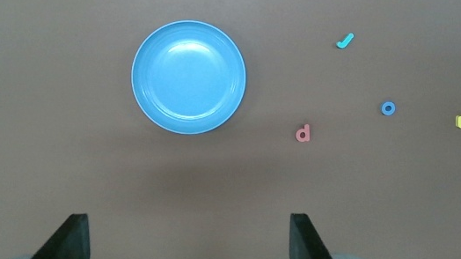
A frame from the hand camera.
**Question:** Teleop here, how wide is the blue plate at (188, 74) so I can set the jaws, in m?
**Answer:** Around 0.197 meters, I'd say.

